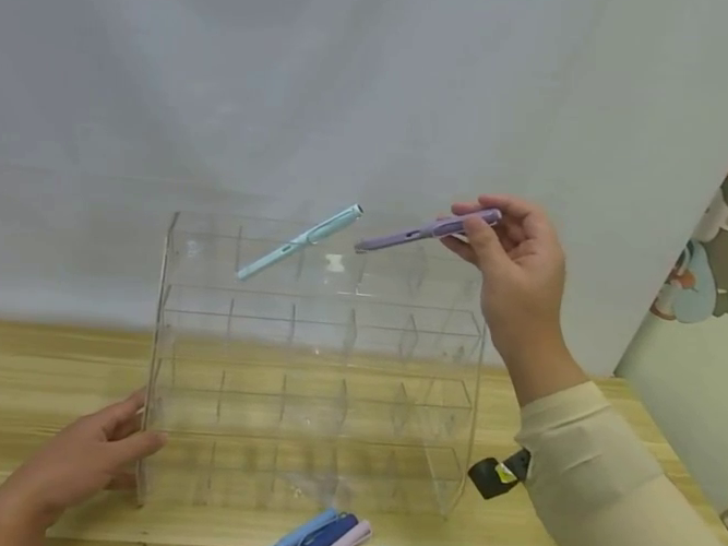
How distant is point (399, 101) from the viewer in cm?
63.4

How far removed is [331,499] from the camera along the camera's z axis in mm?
570

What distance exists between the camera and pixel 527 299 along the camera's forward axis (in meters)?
0.419

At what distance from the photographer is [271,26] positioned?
1.843 ft

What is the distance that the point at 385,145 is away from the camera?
0.643m

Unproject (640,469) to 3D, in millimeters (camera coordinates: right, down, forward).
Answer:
(178, 141, 379)

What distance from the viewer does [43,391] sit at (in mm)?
625

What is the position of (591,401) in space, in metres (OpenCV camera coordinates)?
(0.161, 0.100, 0.410)

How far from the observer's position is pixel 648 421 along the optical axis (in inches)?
28.99

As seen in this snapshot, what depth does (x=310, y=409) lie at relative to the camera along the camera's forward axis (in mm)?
662

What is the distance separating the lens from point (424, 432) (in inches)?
26.38

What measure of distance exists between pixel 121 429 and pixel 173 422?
12.5 cm

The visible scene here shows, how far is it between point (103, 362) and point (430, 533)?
1.414 feet

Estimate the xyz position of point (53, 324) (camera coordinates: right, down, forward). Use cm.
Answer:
(-38.9, 7.2, 67.5)
